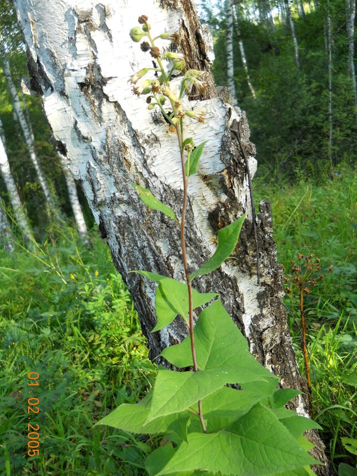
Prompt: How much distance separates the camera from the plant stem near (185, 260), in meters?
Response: 0.715 meters

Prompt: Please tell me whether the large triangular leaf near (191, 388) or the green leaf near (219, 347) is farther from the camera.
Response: the green leaf

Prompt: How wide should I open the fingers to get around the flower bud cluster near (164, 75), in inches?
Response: 3.5 inches

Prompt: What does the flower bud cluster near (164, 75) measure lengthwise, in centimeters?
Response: 14.7 centimeters

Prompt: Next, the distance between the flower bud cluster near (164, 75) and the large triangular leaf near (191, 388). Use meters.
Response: 0.392 meters

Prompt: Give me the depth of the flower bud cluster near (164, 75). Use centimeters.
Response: 70.3 centimeters

